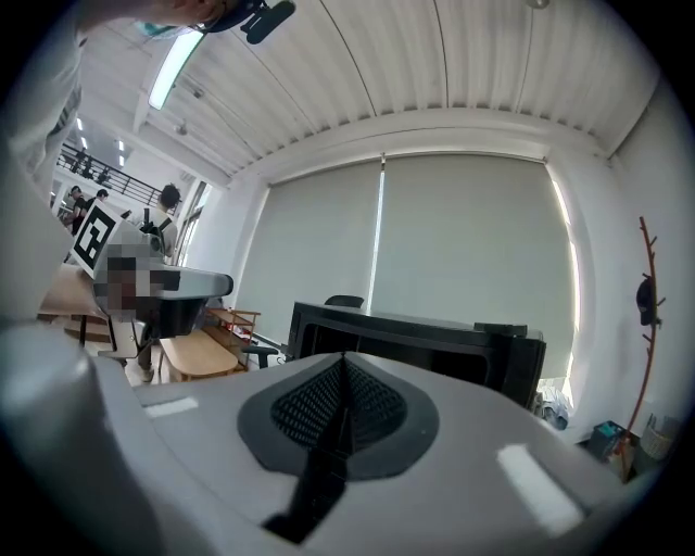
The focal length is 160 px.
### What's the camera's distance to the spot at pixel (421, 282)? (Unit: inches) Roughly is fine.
46 in

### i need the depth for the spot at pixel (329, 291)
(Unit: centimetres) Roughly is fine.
146 cm

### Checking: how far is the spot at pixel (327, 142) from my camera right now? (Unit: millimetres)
1507 mm

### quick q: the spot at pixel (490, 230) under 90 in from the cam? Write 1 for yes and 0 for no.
1

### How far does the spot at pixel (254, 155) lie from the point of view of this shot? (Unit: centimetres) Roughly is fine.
191 cm

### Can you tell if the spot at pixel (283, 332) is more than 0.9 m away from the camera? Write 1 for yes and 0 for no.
1

